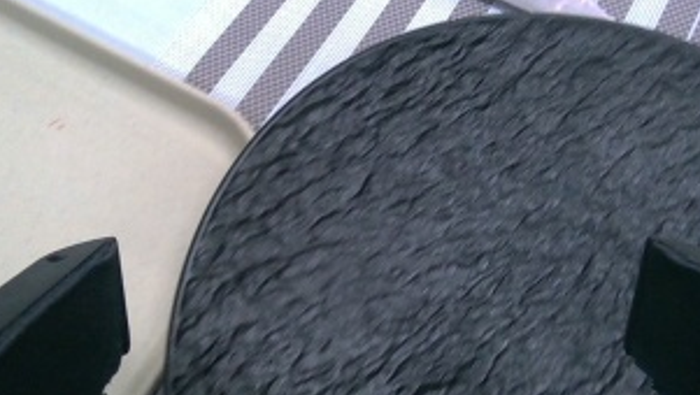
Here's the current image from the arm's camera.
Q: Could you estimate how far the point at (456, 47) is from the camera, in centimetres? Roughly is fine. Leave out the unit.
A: 16
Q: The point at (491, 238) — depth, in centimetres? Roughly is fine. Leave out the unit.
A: 15
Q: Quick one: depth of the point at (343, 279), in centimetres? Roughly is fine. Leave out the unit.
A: 14
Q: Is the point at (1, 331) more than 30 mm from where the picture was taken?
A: Yes.
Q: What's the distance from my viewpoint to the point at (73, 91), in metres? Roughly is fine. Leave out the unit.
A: 0.17
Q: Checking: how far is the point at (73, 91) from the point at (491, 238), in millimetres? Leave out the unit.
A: 148
